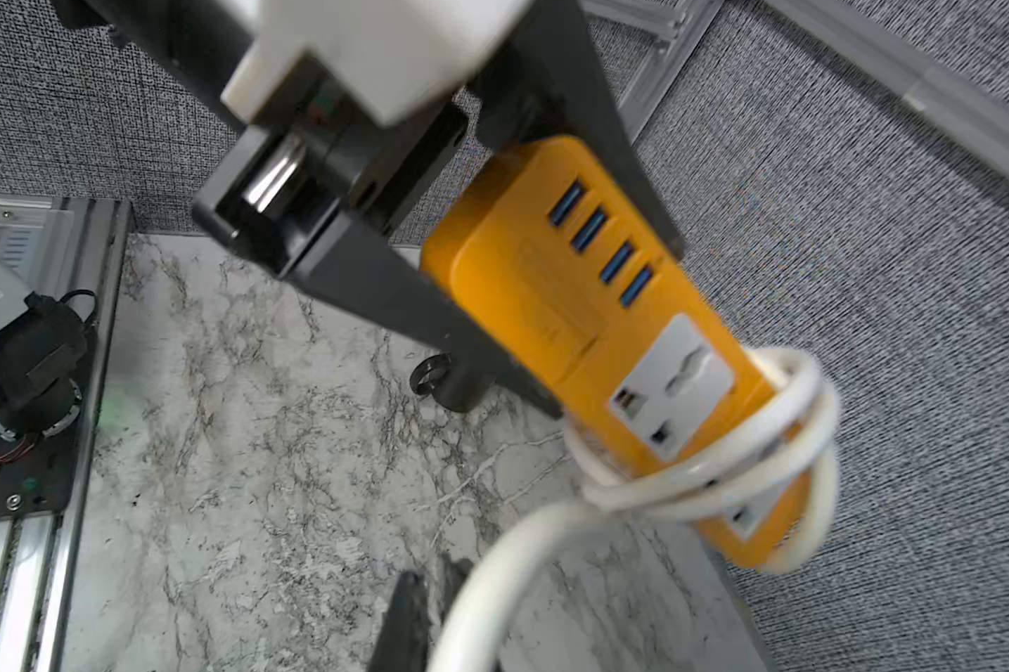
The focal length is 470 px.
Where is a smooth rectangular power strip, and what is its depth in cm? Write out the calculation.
Pixel: (543, 251)
Endpoints: (523, 365), (667, 249)
Size in the image = sqrt((667 - 523)^2 + (365 - 249)^2) = 185 px
Real size ≈ 4.8 cm
Distance = focal length * real size / size in the image = 470 * 4.8 / 185 = 12.2 cm
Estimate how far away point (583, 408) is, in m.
0.128
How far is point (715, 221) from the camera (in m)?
0.675
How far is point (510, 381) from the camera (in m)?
0.121
